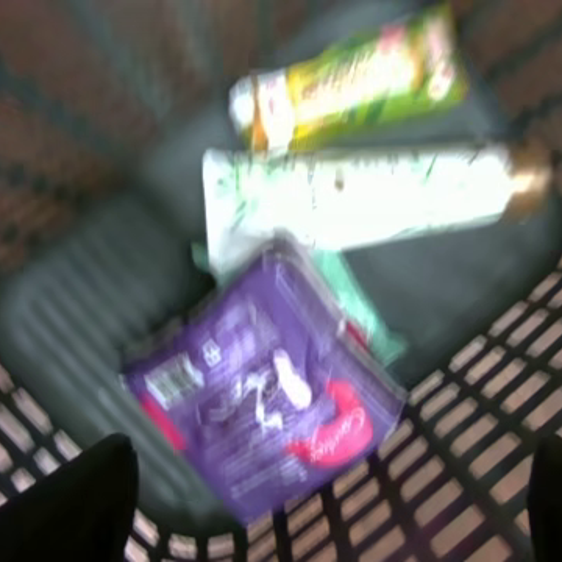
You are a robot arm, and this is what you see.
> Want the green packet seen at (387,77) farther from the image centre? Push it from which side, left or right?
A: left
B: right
A
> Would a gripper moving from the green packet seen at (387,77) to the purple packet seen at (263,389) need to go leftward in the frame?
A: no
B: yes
B
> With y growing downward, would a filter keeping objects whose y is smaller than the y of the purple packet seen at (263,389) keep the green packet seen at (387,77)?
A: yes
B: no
A
